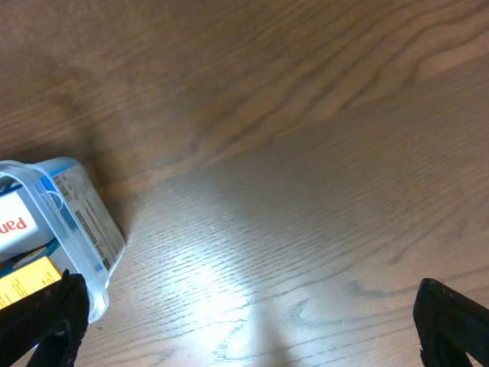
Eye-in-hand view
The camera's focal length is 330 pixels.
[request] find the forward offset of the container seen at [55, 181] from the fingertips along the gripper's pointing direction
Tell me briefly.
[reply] I'd say 16 cm.
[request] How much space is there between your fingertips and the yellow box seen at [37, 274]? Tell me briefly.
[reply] About 22 cm straight-line.
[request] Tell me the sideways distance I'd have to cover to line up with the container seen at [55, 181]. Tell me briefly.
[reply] Just about 15 cm to the left.
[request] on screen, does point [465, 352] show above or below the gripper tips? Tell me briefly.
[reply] Point [465, 352] appears below the gripper tips in the image.
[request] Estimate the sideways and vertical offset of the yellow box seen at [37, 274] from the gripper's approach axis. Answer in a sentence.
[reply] The gripper should go 16 cm to the left and 10 cm down.
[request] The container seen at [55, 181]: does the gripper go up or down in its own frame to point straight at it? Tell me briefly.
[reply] Move the gripper down.
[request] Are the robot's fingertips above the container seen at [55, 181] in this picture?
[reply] No.
